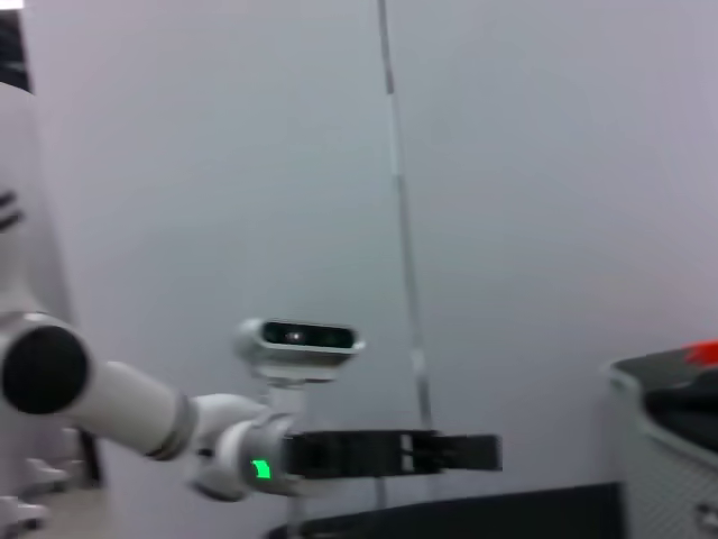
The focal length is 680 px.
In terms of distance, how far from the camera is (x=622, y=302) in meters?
0.797

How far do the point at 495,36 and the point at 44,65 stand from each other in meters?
0.500

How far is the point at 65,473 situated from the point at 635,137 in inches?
117.14

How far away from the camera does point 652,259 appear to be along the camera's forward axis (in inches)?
31.25

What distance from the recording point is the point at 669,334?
2.635ft

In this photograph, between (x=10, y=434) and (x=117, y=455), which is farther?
(x=10, y=434)

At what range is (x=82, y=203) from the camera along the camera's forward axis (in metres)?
0.770

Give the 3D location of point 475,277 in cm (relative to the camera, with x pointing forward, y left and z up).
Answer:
(78.5, -12.5, -0.7)

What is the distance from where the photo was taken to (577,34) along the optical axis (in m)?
0.769

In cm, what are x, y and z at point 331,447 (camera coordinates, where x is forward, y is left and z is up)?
(48.5, 2.5, -12.5)

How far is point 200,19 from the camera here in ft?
2.472

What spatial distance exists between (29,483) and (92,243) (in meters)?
2.580

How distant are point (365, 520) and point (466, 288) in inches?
11.48

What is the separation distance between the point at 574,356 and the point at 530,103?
0.296m

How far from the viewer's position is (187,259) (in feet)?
2.545

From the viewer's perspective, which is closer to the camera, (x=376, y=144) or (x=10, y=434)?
(x=376, y=144)

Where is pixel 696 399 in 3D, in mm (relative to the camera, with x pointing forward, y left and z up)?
(551, -264, -102)

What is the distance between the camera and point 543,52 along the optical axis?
2.518 feet

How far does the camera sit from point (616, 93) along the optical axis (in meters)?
0.777

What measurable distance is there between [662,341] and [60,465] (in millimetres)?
3024

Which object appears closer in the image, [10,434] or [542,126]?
[542,126]
